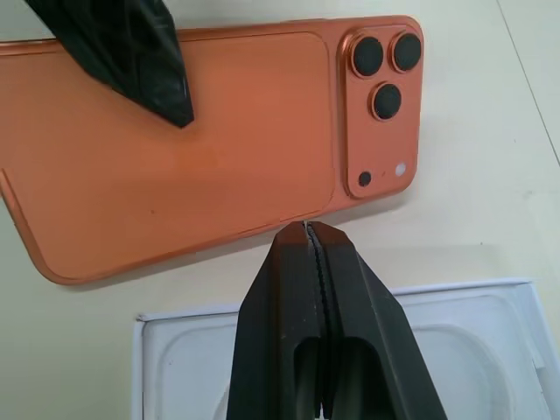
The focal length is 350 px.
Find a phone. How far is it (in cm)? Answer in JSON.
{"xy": [348, 133], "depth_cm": 15.7}
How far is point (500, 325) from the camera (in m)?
0.173
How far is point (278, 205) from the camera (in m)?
0.152
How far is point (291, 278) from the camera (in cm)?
6.8
